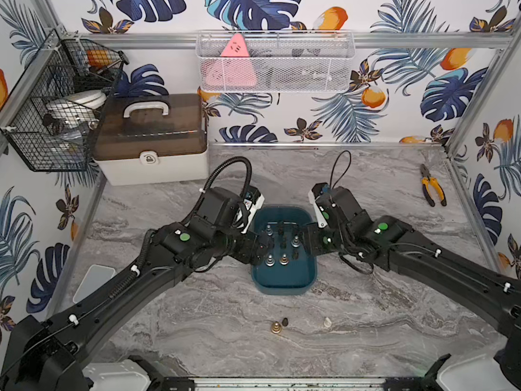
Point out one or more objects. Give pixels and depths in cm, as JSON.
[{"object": "black wire basket", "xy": [50, 116], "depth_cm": 85.3}, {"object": "orange black pliers", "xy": [428, 182], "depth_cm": 113.4}, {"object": "white storage case brown lid", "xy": [148, 138], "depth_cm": 104.1}, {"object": "pink triangle card", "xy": [233, 68], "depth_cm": 88.9}]
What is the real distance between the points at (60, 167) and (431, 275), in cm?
76.8
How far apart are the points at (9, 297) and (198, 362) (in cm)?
43.8
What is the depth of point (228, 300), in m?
0.902
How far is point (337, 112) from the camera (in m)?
1.178
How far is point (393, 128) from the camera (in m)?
1.227
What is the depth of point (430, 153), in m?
1.225
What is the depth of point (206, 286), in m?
0.928
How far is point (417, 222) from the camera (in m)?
1.048
